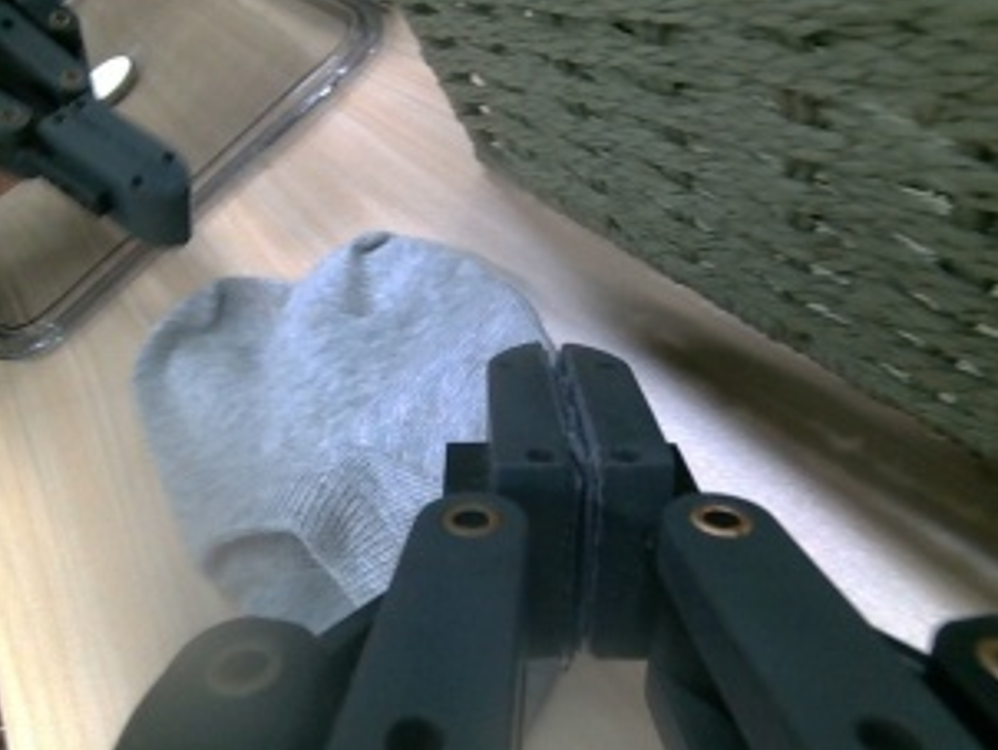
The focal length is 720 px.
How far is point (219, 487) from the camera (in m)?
0.187
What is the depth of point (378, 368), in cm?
18.1
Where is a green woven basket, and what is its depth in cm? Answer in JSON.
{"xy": [870, 140], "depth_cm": 9.6}
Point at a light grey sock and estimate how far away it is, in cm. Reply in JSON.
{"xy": [312, 378], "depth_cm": 18.9}
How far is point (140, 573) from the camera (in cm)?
19.4
